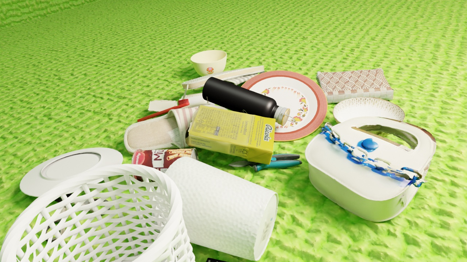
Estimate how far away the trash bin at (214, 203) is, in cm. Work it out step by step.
Edges: (164, 173), (275, 217)
Actual size across the line of sight ≈ 18.8 cm
Apparent size = √((275 - 164)² + (217 - 173)²) = 119 px
Focal length ≈ 330 px
Distance = focal length · actual size / apparent size = 330 · 18.8 / 119 = 52.1 cm
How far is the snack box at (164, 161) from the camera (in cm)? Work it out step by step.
Edges: (132, 161), (198, 159)
Actual size across the line of sight ≈ 13.4 cm
Apparent size = √((198 - 132)² + (161 - 159)²) = 66 px
Distance = focal length · actual size / apparent size = 330 · 13.4 / 66 = 67.0 cm
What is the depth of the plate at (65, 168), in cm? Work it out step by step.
Edges: (19, 189), (116, 150)
Actual size across the line of sight ≈ 22.6 cm
Apparent size = √((116 - 19)² + (189 - 150)²) = 105 px
Distance = focal length · actual size / apparent size = 330 · 22.6 / 105 = 71.0 cm
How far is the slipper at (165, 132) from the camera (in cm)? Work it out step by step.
Edges: (126, 149), (197, 106)
Actual size across the line of sight ≈ 19.4 cm
Apparent size = √((197 - 126)² + (149 - 106)²) = 83 px
Distance = focal length · actual size / apparent size = 330 · 19.4 / 83 = 77.1 cm
